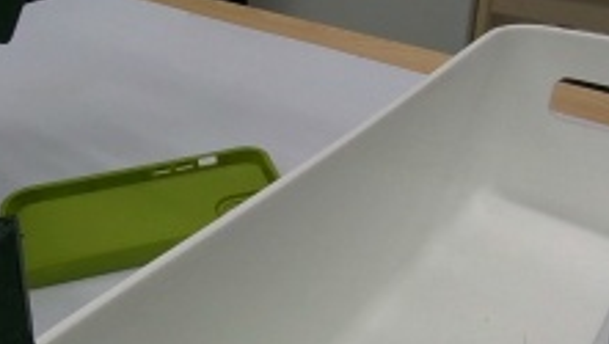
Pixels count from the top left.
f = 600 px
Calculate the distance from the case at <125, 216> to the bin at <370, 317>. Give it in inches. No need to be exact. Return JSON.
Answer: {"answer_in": 6}
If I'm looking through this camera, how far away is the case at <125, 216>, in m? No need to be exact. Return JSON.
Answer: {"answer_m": 0.32}
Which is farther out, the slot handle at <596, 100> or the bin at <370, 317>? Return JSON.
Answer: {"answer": "slot handle"}
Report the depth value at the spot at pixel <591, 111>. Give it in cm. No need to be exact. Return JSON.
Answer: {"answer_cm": 46}
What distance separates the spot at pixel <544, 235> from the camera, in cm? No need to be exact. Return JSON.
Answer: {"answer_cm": 30}
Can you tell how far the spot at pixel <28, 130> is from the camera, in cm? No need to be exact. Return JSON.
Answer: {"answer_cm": 41}
